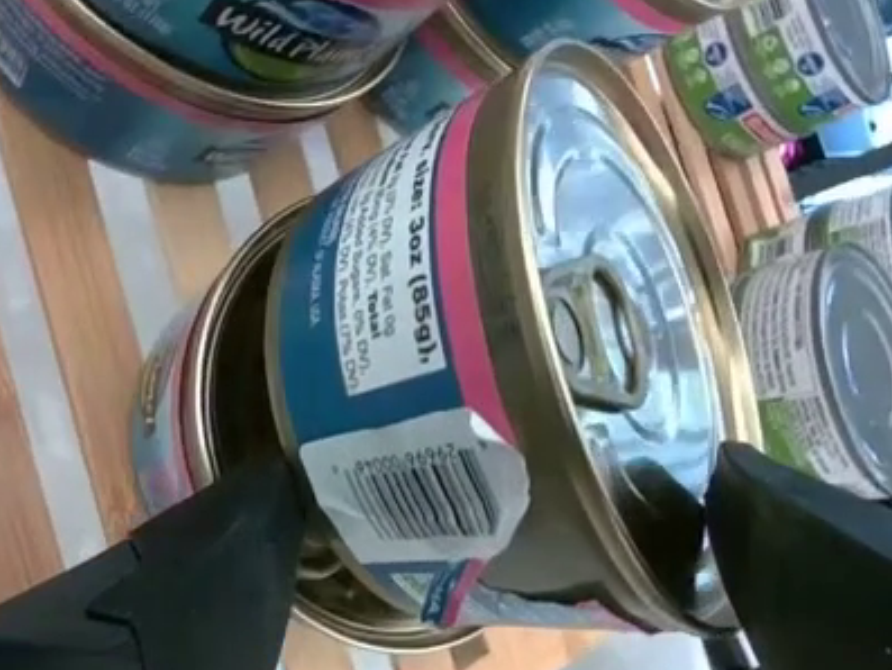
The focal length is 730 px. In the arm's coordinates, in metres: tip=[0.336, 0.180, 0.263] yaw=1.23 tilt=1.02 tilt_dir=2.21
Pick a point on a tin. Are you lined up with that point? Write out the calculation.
Tin: at (277, 14)
Where the gripper would land if it went straight down: (503, 482)
Offset right in the picture ≈ -0.046 m
Offset up in the picture ≈ 0.063 m
Picture right, in the arm's axes = (cos(yaw), sin(yaw)) = (cos(1.23), sin(1.23)) = (0.334, 0.942)
Picture up, in the arm's axes = (-sin(yaw), cos(yaw)) = (-0.942, 0.334)
Move = offset right × picture right + offset up × picture up = -0.046 × (0.334, 0.942) + 0.063 × (-0.942, 0.334) = (-0.075, -0.022) m
Goal = tip + move = (0.336, 0.180) + (-0.075, -0.022) = (0.261, 0.158) m
Distance to move = √((-0.075)² + (-0.022)²) = 0.078 m
Lined up (within 0.02 m)? 0.078 ≥ 0.02, so no
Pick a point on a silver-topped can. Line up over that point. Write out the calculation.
Silver-topped can: at (886, 221)
Where the gripper would land if it went straight down: (503, 482)
Offset right in the picture ≈ 0.202 m
Offset up in the picture ≈ 0.134 m
Picture right, in the arm's axes = (cos(yaw), sin(yaw)) = (cos(1.23), sin(1.23)) = (0.334, 0.942)
Picture up, in the arm's axes = (-sin(yaw), cos(yaw)) = (-0.942, 0.334)
Move = offset right × picture right + offset up × picture up = 0.202 × (0.334, 0.942) + 0.134 × (-0.942, 0.334) = (-0.059, 0.235) m
Goal = tip + move = (0.336, 0.180) + (-0.059, 0.235) = (0.277, 0.415) m
Distance to move = √((-0.059)² + 0.235²) = 0.242 m
Lined up to begin with (within 0.02 m)? 0.242 ≥ 0.02, so no
